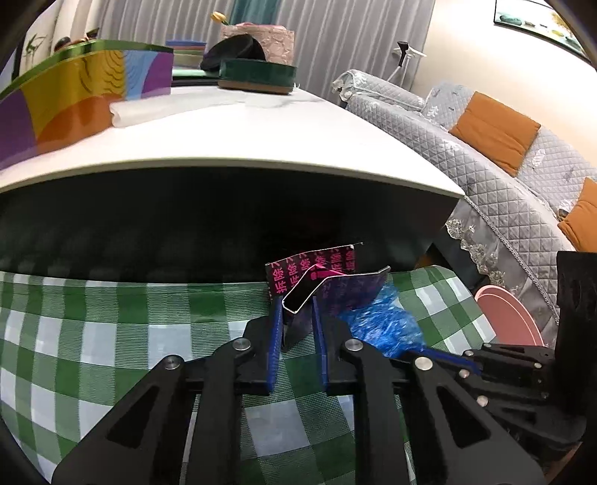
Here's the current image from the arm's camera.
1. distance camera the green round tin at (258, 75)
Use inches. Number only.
12.1
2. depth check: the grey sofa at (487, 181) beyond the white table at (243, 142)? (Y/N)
Y
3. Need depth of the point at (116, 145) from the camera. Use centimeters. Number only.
9.3
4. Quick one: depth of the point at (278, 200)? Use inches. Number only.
4.9
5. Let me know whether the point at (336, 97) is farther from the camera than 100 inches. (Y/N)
N
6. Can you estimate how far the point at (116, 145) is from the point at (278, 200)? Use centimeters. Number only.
10.5
